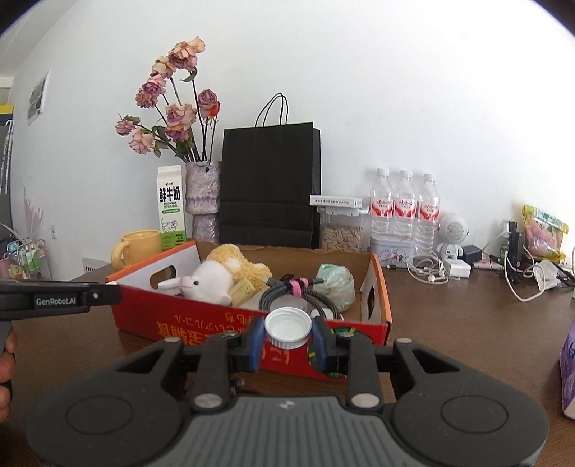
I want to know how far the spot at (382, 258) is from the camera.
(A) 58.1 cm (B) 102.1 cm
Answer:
A
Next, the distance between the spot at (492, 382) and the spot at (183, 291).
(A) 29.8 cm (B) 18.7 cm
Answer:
A
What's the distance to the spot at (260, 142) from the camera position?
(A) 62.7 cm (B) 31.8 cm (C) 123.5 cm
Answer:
A
